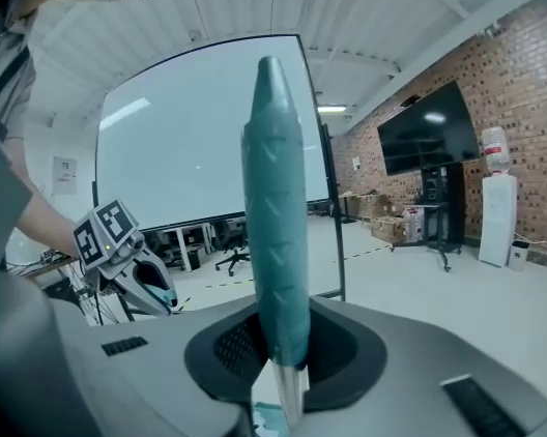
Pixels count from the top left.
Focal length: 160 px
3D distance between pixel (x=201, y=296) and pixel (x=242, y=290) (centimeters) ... 45
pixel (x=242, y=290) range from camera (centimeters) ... 153
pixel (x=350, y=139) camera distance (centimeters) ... 345
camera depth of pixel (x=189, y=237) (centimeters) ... 343
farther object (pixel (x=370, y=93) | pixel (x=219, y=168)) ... pixel (x=370, y=93)
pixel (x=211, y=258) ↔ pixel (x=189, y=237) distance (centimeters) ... 111
